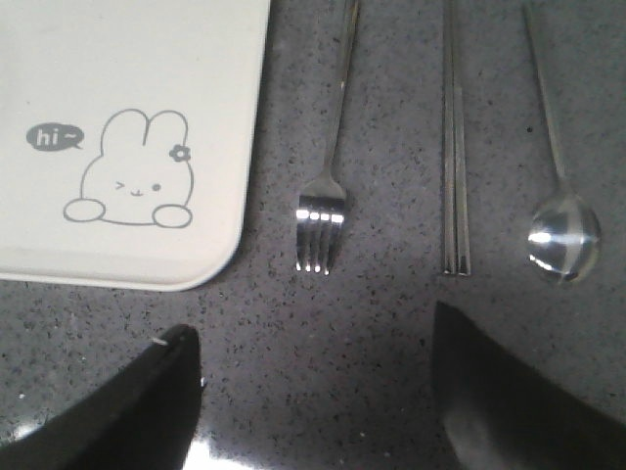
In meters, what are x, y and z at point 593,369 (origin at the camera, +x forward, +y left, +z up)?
(0.231, -0.135, -0.069)

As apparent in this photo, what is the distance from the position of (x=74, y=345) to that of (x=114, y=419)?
184 mm

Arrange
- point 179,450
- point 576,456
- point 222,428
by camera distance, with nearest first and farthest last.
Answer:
point 576,456 < point 179,450 < point 222,428

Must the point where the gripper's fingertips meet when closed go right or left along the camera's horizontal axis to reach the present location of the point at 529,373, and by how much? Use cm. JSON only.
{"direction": "right", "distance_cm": 3.6}

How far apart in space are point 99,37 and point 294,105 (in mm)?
127

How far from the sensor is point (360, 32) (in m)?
0.297

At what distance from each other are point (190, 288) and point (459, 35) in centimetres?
21.8

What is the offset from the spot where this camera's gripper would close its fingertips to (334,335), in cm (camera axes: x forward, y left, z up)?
(12.0, -0.9, -2.3)

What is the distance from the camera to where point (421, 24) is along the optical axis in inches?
11.80

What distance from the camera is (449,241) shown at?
9.92 inches

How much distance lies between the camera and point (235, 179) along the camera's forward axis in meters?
0.260

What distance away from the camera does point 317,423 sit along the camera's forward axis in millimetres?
224

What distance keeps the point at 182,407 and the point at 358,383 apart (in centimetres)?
14.2

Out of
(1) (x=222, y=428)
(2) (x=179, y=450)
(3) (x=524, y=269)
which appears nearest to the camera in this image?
(2) (x=179, y=450)

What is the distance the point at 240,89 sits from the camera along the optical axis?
11.05 inches

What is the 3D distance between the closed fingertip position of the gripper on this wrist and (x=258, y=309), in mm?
128

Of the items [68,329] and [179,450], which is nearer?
[179,450]

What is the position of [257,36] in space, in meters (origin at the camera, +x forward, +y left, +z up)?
(0.293, 0.032, 0.113)

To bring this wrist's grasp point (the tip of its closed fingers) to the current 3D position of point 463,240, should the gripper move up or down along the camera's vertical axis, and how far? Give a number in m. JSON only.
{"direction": "up", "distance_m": 0.023}

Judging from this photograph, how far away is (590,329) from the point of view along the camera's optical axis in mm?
238

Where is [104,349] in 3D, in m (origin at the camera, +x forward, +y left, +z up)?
(0.235, 0.099, -0.061)

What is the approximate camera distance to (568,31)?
11.71 inches

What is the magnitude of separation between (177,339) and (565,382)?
202 millimetres

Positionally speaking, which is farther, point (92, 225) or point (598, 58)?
point (598, 58)

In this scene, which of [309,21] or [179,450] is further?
[309,21]

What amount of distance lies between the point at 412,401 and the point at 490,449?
147mm

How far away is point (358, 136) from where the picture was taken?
273mm
